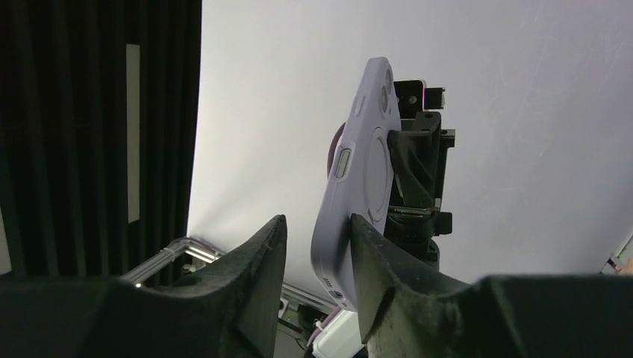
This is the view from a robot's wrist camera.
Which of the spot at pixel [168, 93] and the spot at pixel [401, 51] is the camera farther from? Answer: spot at pixel [168, 93]
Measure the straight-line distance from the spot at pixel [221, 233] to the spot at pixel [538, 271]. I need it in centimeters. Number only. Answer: 78.4
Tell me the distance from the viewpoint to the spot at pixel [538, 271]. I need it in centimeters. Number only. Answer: 66.0
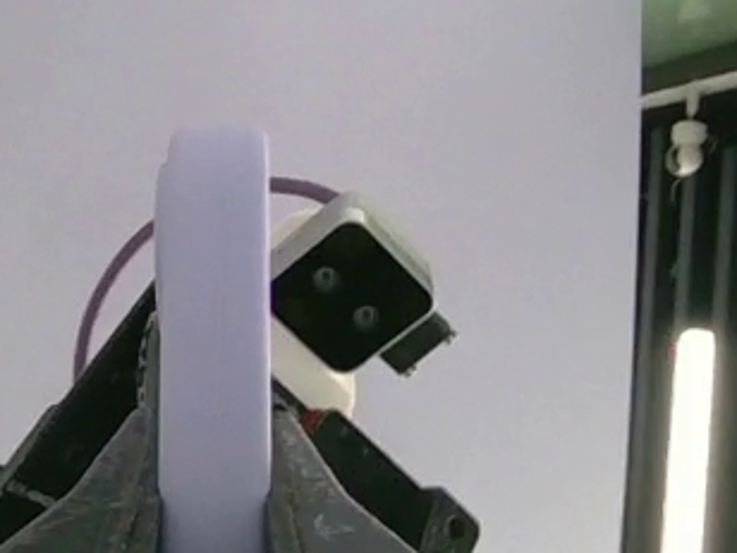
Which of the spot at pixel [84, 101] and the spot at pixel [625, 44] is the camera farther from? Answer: spot at pixel [625, 44]
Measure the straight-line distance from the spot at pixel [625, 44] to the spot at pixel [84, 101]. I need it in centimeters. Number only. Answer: 51.0
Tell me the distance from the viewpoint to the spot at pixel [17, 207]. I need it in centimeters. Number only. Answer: 83.9
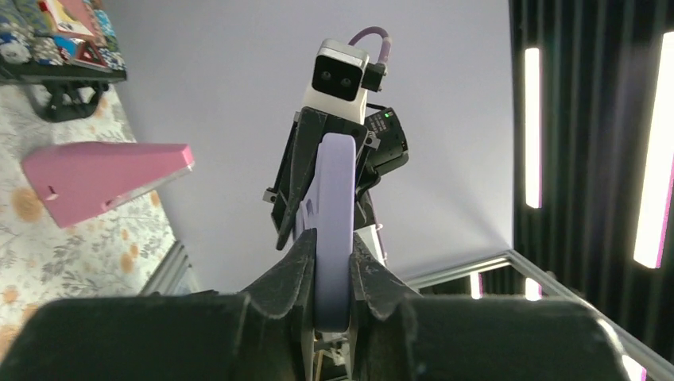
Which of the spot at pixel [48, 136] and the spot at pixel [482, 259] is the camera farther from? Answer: spot at pixel [482, 259]
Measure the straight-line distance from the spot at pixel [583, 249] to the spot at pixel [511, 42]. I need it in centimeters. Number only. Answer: 212.0
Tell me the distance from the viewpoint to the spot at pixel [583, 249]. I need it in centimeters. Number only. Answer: 235.9
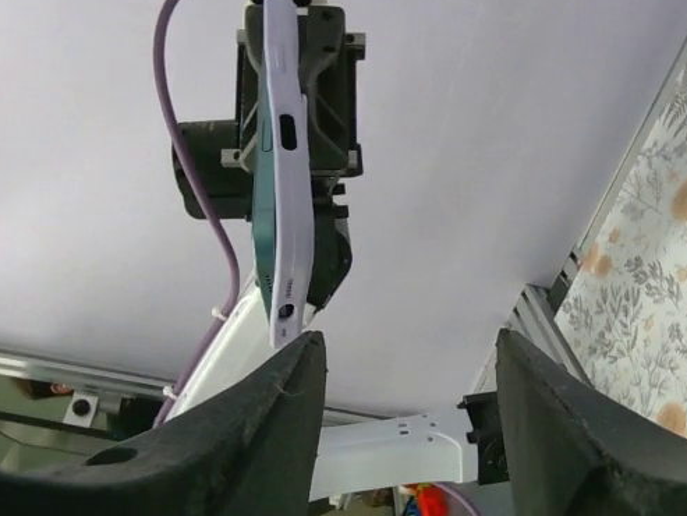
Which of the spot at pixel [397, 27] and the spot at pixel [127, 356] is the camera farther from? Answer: spot at pixel [127, 356]
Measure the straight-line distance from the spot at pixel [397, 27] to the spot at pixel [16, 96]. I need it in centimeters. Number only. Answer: 44.7
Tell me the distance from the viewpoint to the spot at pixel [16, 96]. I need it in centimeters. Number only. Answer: 73.7
